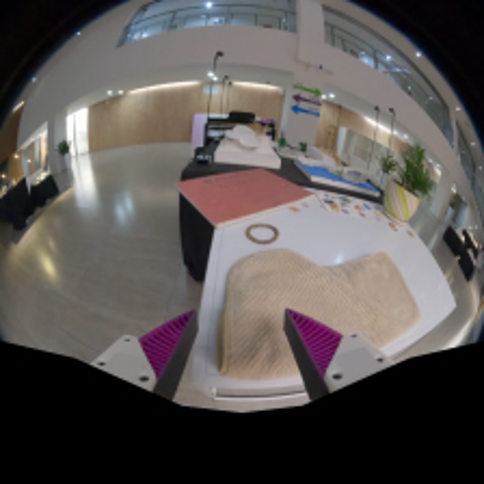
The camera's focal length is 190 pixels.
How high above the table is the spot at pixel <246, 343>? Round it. ~1 inch.
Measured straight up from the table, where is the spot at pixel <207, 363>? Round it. ~0 inches.
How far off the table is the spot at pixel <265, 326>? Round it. ~1 inch.
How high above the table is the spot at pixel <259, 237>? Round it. ~0 inches.
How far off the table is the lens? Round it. ~9 inches.
